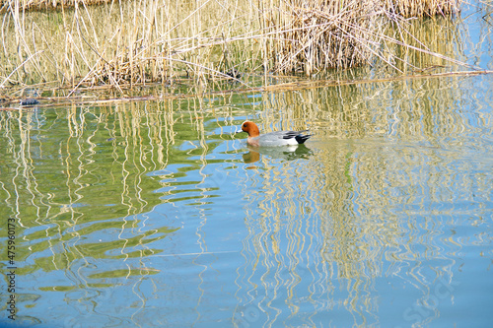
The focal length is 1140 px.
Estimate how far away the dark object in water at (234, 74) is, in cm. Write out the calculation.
Endpoints: (228, 70), (240, 77)
Actual size ~ 26.2 cm
Size in pixels = sqrt((240 - 228)**2 + (77 - 70)**2) = 14 px
Distance = focal length * actual size / size in pixels = 1140 * 26.2 / 14 = 2133.4 cm
